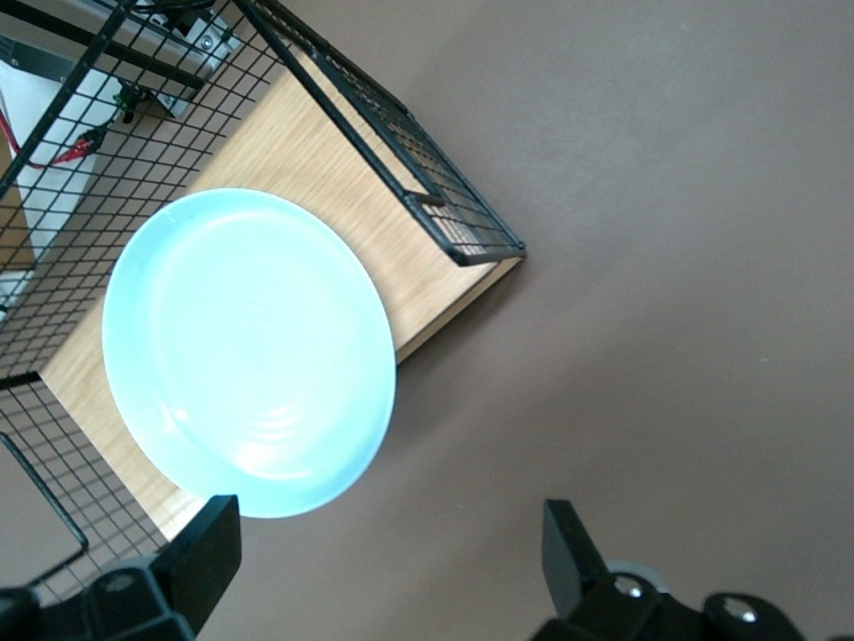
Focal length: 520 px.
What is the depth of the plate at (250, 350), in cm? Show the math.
Actual size ≈ 18.7 cm
Edge pixels: (195, 193), (301, 511)
Size in pixels = √((301 − 195)² + (511 − 193)²) = 335 px
Depth = focal length × actual size ÷ size in pixels = 520 × 18.7 ÷ 335 = 29.0 cm
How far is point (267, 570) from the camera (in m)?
0.533
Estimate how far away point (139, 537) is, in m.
0.573
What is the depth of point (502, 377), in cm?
43.5
